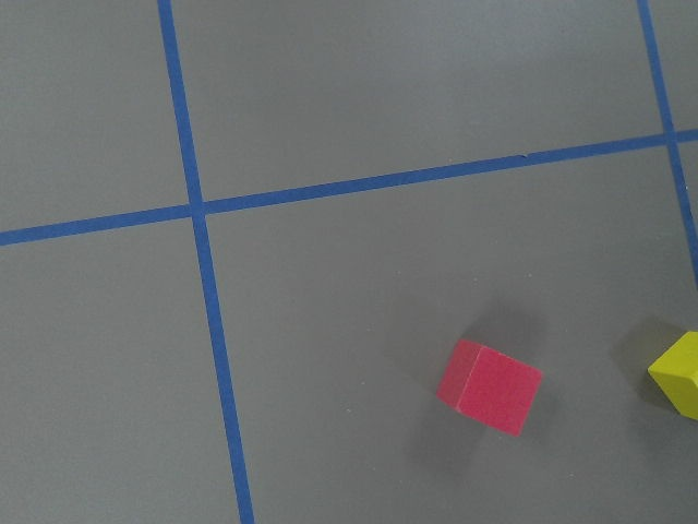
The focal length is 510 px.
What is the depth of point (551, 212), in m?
0.419
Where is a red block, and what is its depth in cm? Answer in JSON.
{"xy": [488, 386], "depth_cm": 35.4}
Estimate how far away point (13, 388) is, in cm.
36.8
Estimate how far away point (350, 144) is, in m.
0.404
